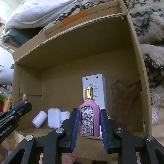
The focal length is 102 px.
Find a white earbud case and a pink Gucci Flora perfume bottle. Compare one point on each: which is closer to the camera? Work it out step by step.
White earbud case: at (53, 117), depth ~ 24.0 cm
Pink Gucci Flora perfume bottle: at (89, 119), depth ~ 11.2 cm
Compare the depths: 11.2 < 24.0
Answer: pink Gucci Flora perfume bottle
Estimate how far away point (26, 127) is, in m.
0.225
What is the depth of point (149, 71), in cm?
16.7
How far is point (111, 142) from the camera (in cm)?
6.6
